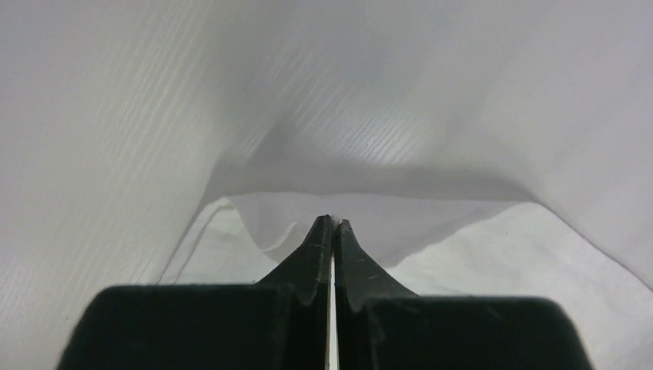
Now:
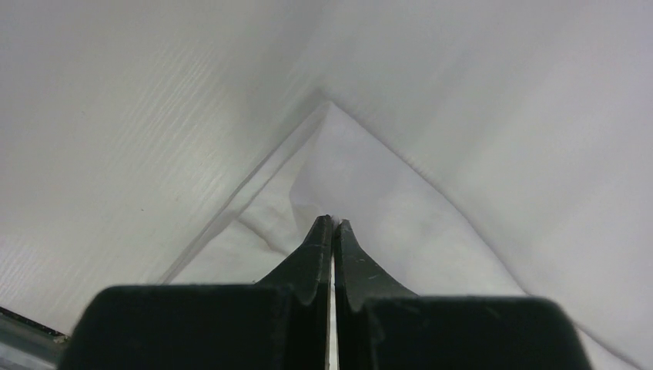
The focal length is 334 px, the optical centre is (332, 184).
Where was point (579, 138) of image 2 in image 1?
[492, 204]
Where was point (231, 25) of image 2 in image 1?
[104, 159]
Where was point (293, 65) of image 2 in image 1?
[176, 184]
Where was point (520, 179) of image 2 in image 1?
[433, 247]
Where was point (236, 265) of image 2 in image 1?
hidden
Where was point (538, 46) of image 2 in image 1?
[435, 130]
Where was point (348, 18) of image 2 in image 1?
[223, 135]
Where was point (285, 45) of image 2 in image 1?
[164, 168]
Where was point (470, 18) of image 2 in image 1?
[356, 115]
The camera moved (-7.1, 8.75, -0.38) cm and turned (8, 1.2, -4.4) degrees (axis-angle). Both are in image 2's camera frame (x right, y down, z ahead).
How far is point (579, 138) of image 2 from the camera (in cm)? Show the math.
Same point in image 1: (492, 204)
Lens distortion: small
With the camera's turn undone = (492, 204) rotated by (-8, -1.2, 4.4) degrees = (483, 263)
Parallax in y = 263 - 138 = 125 px
Pixels from centre = 263 - 184 = 79 px
Depth = (focal length * move down - pixels from centre * move ahead) / parallax = (334 * 8.75 - 79 * (-0.38)) / 125 = (2922.5 - (-30.02)) / 125 = 2952.52 / 125 = 23.6 cm
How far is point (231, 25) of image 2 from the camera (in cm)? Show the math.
Same point in image 1: (104, 159)
Lens distortion: small
With the camera's turn undone = (104, 159) rotated by (-8, -1.2, 4.4) degrees = (95, 188)
Parallax in y = 188 - 25 = 163 px
Pixels from centre = 188 - 184 = 4 px
Depth = (focal length * move down - pixels from centre * move ahead) / parallax = (334 * 8.75 - 4 * (-0.38)) / 163 = (2922.5 - (-1.52)) / 163 = 2924.02 / 163 = 17.9 cm
